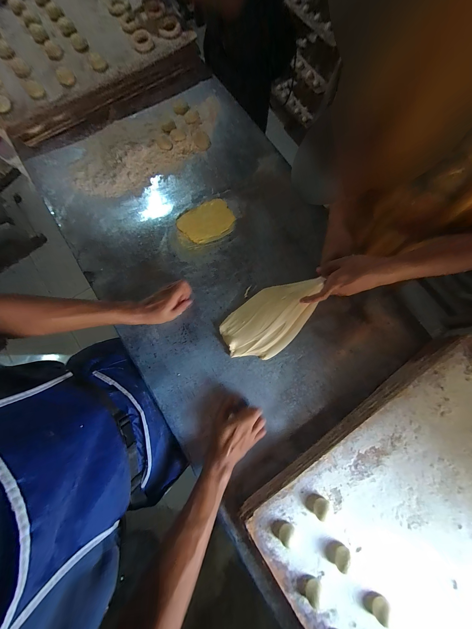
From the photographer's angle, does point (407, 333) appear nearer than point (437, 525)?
No

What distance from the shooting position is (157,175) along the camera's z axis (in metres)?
0.60

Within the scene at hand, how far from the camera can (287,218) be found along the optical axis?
0.57 metres

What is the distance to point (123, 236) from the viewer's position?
1.794 ft

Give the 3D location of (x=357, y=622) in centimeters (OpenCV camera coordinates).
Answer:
(20.5, 52.2, 35.6)

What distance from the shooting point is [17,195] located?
175.9cm

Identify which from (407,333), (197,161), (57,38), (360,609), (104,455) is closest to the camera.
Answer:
(104,455)

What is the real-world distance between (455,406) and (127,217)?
2.890 feet

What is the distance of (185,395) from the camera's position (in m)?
0.48

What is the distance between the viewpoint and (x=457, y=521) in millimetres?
389

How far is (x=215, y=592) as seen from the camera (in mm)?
837

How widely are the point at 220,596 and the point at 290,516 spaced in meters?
0.85

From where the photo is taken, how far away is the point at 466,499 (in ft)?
1.31

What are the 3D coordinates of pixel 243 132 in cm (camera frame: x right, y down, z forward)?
(2.2, -56.1, 64.7)

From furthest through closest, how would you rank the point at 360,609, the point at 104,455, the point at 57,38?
1. the point at 57,38
2. the point at 360,609
3. the point at 104,455

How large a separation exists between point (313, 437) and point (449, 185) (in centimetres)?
56.6

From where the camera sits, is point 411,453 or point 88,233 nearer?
point 411,453

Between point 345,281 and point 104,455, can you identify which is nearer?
point 104,455

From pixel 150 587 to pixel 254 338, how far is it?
405 millimetres

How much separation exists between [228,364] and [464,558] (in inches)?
21.53

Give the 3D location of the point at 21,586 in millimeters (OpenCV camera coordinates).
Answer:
(-154, 195, 151)

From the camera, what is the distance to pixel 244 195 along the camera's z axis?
0.58 metres

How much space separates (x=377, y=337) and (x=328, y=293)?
0.19m
